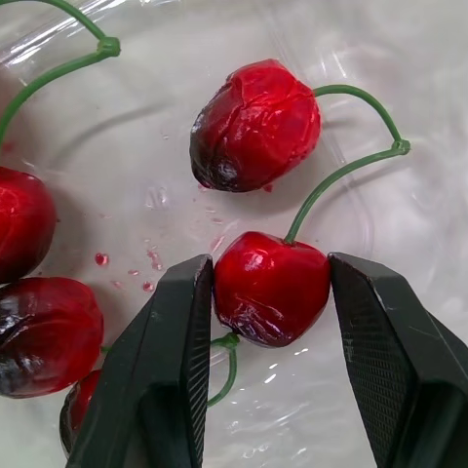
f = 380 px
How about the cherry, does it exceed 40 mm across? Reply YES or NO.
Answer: NO
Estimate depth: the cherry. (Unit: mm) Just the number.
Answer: 92
